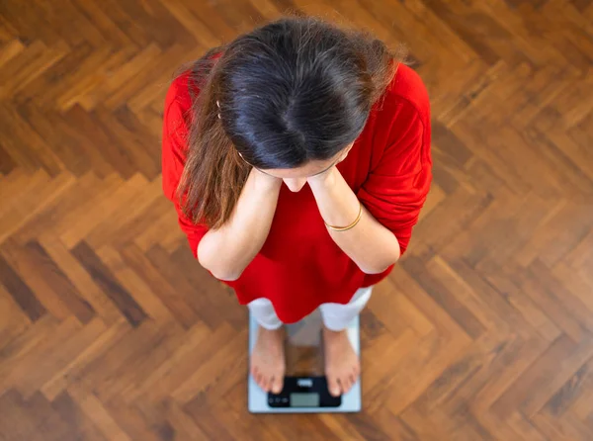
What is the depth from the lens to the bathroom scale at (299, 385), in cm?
149.0
